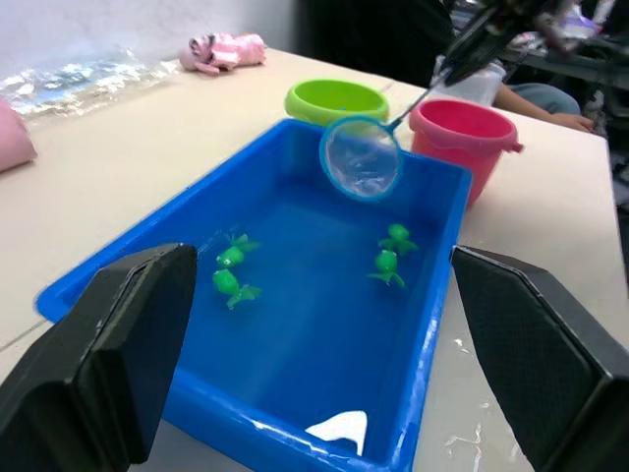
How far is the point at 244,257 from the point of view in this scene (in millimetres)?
320

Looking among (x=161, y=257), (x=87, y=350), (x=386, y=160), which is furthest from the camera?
(x=386, y=160)

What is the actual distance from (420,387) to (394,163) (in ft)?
0.64

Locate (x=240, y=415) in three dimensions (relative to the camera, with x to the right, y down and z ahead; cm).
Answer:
(-2.9, 7.5, 16.0)

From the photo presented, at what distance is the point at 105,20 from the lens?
68.6 centimetres

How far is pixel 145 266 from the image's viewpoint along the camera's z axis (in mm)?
75

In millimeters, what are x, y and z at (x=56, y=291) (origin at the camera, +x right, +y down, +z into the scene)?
(-136, 30, 206)

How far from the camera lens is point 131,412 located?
64 millimetres

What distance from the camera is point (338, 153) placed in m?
0.33

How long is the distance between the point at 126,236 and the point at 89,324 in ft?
0.66

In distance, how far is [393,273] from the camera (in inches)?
12.44

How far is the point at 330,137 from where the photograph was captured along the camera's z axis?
322 millimetres

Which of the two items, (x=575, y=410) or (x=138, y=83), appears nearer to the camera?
(x=575, y=410)

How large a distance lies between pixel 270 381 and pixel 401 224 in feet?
0.66

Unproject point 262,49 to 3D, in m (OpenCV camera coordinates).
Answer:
(-0.099, -0.392, 0.807)

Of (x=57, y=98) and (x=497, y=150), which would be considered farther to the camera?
(x=57, y=98)

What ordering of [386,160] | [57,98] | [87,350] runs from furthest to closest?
1. [57,98]
2. [386,160]
3. [87,350]

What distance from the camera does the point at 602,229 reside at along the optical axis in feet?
1.48

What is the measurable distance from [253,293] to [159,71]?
61.9 cm

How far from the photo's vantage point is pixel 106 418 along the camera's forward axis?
0.200 ft

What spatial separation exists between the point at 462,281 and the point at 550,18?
31.4 centimetres

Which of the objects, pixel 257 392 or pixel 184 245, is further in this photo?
pixel 257 392

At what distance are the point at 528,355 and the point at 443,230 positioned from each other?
0.22 meters
